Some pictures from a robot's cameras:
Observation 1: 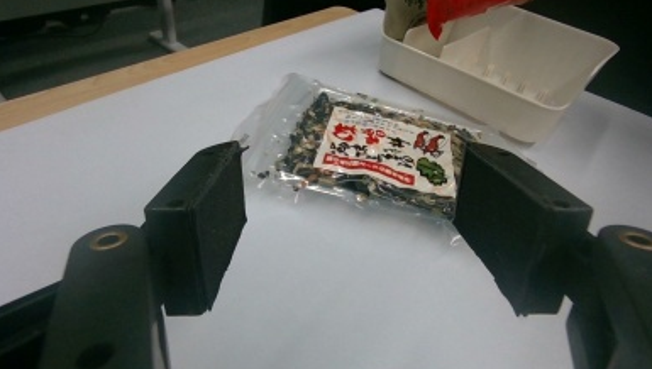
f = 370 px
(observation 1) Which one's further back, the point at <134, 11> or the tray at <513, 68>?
point at <134, 11>
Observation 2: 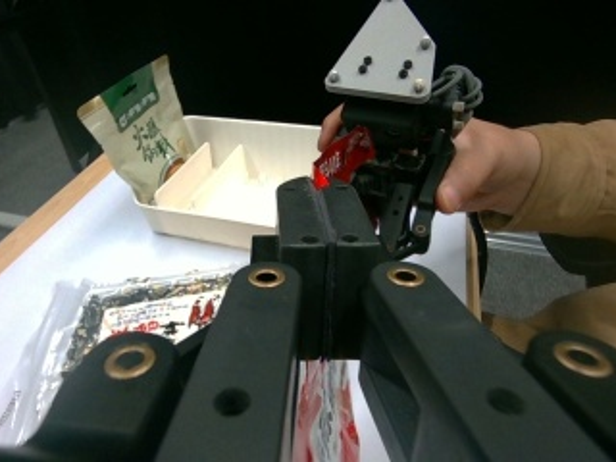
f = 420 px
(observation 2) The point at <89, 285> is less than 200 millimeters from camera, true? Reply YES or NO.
NO
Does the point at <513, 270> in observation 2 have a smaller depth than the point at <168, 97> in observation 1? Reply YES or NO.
NO
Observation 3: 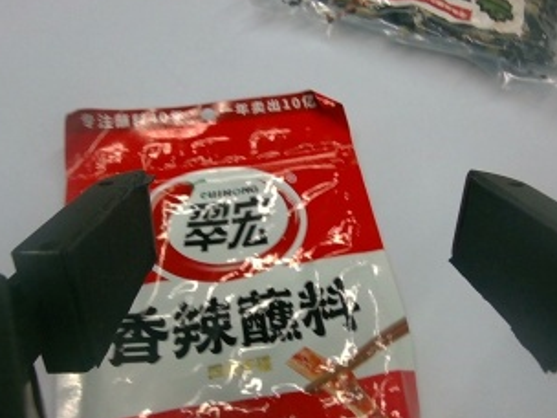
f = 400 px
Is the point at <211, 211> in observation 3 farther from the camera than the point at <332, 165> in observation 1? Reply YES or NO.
NO
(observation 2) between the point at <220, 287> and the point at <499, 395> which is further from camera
point at <220, 287>
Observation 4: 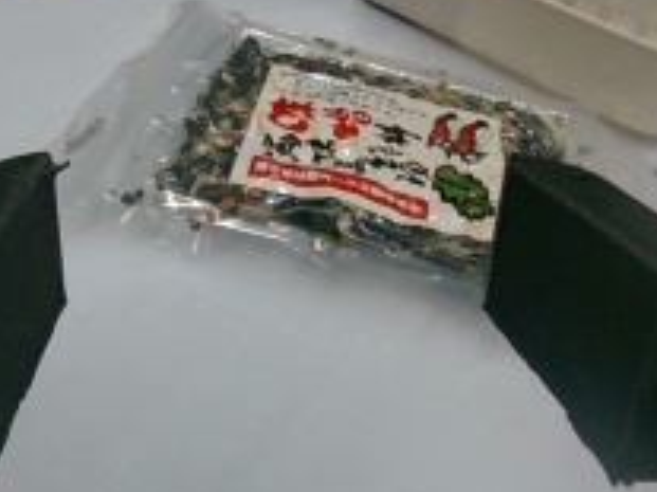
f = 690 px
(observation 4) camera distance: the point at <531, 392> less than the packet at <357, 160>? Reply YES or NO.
YES
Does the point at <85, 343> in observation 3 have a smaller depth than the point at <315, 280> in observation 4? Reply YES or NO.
YES
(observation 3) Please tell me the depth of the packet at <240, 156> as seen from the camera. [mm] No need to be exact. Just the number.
220
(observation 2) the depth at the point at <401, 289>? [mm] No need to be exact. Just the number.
76
